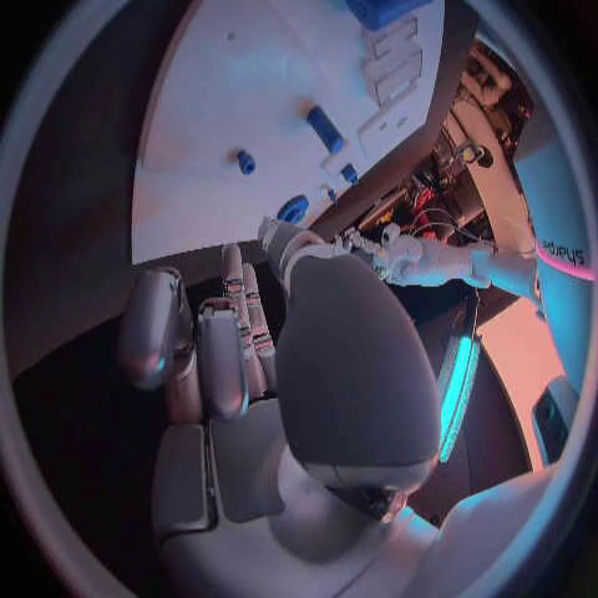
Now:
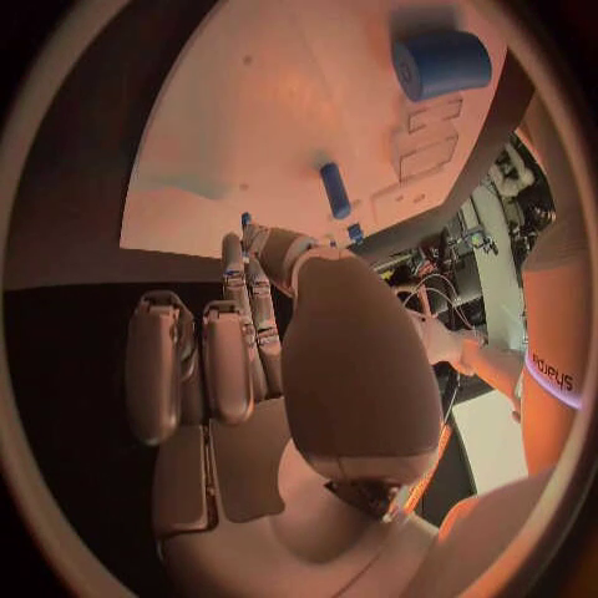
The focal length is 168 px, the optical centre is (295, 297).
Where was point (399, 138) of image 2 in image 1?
[370, 67]
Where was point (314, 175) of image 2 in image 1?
[303, 123]
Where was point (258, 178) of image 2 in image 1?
[254, 141]
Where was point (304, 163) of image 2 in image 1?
[292, 115]
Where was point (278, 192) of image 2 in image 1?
[274, 151]
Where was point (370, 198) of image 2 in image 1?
[357, 133]
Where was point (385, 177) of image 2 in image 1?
[366, 108]
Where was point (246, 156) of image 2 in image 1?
[241, 122]
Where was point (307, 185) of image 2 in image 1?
[298, 135]
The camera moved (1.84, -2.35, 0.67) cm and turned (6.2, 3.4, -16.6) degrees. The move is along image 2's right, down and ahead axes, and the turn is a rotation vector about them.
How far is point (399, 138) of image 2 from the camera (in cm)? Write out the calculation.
Match in image 1: (370, 67)
Lens distortion: too large to triangulate
Depth by eye ≈ 10.7 cm
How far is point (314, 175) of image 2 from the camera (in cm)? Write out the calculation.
Match in image 1: (303, 123)
Lens distortion: too large to triangulate
Depth by eye ≈ 13.9 cm
